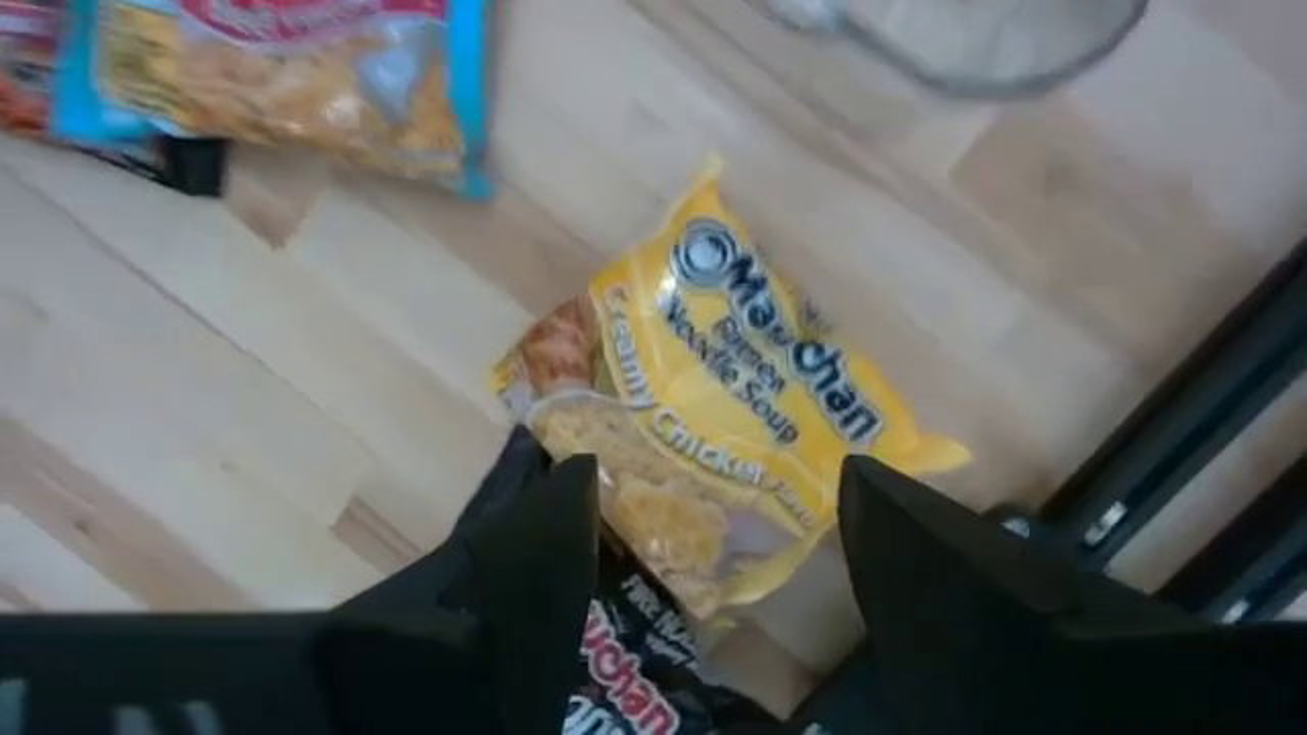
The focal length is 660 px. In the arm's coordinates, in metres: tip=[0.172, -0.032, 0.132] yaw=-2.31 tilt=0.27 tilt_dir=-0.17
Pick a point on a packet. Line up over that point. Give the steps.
Packet: at (687, 374)
Going straight down, the gripper lands at: (746, 393)
Gap right in the image ~ -0.018 m
Gap up in the image ~ 0.005 m
Image right, in the arm's axes = (cos(yaw), sin(yaw)) = (cos(-2.31), sin(-2.31)) = (-0.674, -0.739)
Image up, in the arm's axes = (-sin(yaw), cos(yaw)) = (0.739, -0.674)
Move = gap right * image right + gap up * image up = -0.018 * (-0.674, -0.739) + 0.005 * (0.739, -0.674) = (0.016, 0.010) m
Goal = tip + move = (0.172, -0.032) + (0.016, 0.010) = (0.188, -0.022) m
Length of the move = sqrt(0.016**2 + 0.010**2) = 0.019 m
Lined up already (within 0.02 m)? 0.019 < 0.02, so yes
